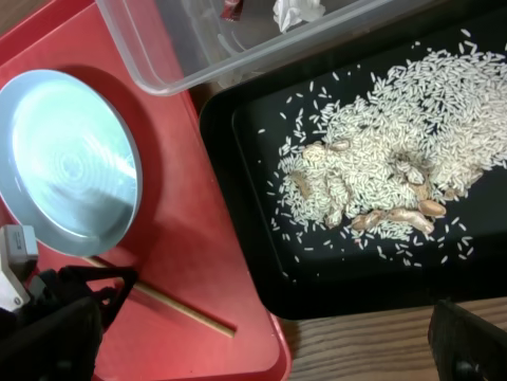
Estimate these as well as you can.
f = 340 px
In the image from the wrist camera, what shift lines the gripper up on the wooden chopstick?
0.065m left, 0.195m down.
Determine how far the end effector tips are from the red tray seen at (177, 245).
0.258m.
Distance the end effector must still advance to draw level with the wooden chopstick?
0.192m.
